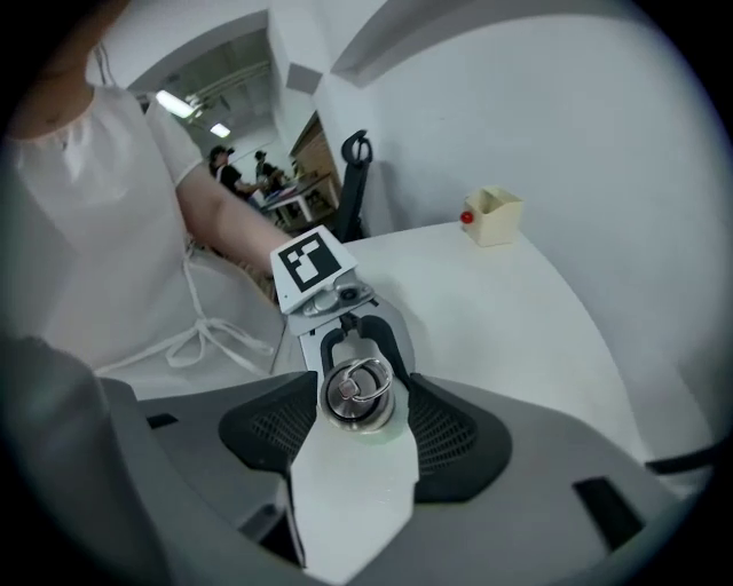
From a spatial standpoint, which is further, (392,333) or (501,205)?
(501,205)

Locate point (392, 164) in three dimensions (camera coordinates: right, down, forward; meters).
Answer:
(0.160, -0.796, 0.948)

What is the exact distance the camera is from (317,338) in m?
0.18

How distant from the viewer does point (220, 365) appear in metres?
0.20

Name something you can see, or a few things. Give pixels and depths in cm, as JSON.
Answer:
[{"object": "ringed lid", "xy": [357, 393], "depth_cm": 11.3}]

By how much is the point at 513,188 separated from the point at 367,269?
0.57m

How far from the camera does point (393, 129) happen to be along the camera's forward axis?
75.4 cm

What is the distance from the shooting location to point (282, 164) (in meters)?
3.38

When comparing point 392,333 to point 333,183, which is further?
point 333,183

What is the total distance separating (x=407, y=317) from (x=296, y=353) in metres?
0.23

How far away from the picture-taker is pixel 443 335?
10.42 inches

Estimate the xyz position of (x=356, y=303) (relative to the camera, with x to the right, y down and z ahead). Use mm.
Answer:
(-11, 15, 188)

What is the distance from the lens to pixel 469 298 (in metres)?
0.29

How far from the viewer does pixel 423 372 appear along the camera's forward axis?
23.6 cm

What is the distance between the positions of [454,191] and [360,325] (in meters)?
0.78

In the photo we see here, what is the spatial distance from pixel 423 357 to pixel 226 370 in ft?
0.99

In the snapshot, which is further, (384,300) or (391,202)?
(391,202)

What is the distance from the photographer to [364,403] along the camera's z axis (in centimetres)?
11.1
